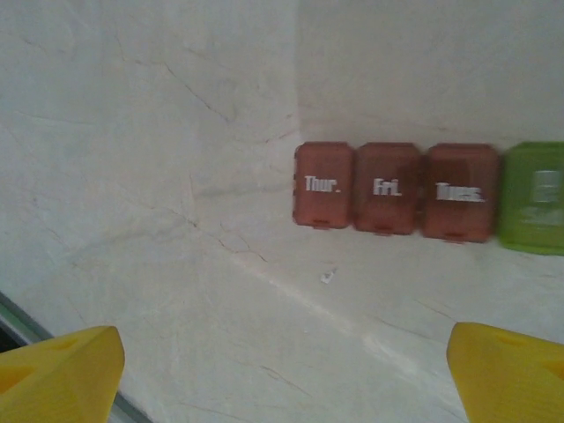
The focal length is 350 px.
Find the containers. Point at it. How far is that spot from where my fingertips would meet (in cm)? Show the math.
Where the fingertips would meet: pixel (283, 343), depth ≈ 9.3 cm
Containers: pixel (405, 189), depth ≈ 14.7 cm
Forward = object depth - fingertip depth = 14.7 - 9.3 = 5.4 cm
Right of the fingertips ≈ 5.3 cm
Down from the fingertips ≈ -4.5 cm
Total distance = √(forward² + right² + down²) = √(5.4² + 5.3² + (-4.5)²) = 8.8 cm
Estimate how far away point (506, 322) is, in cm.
15.6
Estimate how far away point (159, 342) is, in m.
0.237
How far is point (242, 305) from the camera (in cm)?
20.8
